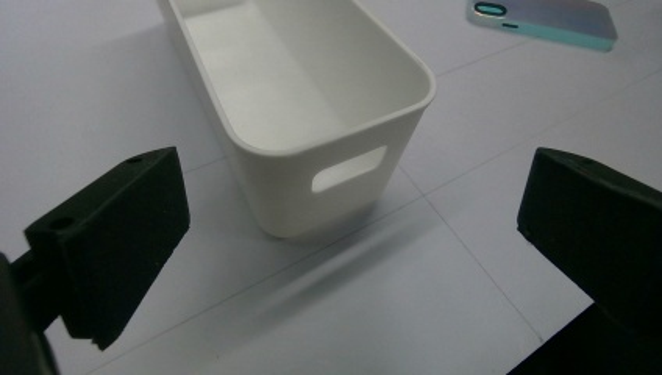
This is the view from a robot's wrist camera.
distance camera the spot at pixel (277, 80)
(in cm) Answer in JSON.
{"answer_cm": 28.3}
Which has the larger distance to the camera, the spot at pixel (439, 196) or the spot at pixel (244, 303)? Answer in JSON.
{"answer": "spot at pixel (439, 196)"}
Say whether the spot at pixel (195, 282) is located less than 10 cm from the camera that shot this. Answer in JSON.
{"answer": false}
Where along the depth axis is the spot at pixel (75, 208), counting from the camera, in cm? Answer in JSON.
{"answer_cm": 6.0}
